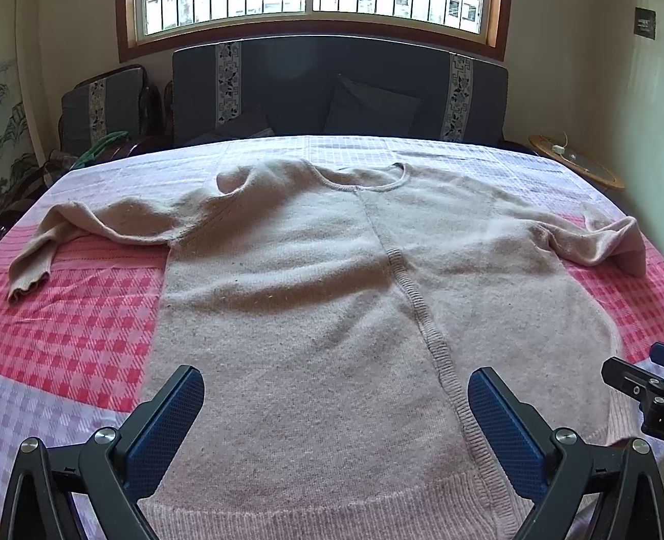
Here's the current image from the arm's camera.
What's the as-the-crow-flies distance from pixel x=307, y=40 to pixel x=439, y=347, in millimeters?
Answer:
approx 1296 millimeters
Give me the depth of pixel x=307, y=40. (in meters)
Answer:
The depth is 1.038 meters.
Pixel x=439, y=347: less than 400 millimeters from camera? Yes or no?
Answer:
yes
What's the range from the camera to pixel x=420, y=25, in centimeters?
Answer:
117.5 centimeters, roughly.
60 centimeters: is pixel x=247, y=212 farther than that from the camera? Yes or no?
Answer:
no
